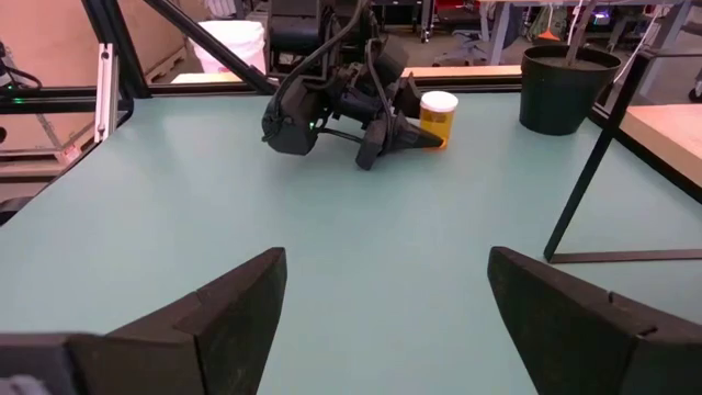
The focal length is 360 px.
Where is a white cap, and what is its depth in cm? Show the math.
Position in the image: (440, 102)
Opposite edges: (421, 102), (457, 102)
Size in pixels = 457 − 421 = 36 px
Actual size ≈ 4.4 cm
Depth = focal length × actual size / size in pixels = 360 × 4.4 / 36 = 44.0 cm
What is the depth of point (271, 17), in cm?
36.9
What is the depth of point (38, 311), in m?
0.276
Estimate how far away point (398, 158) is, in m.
0.447
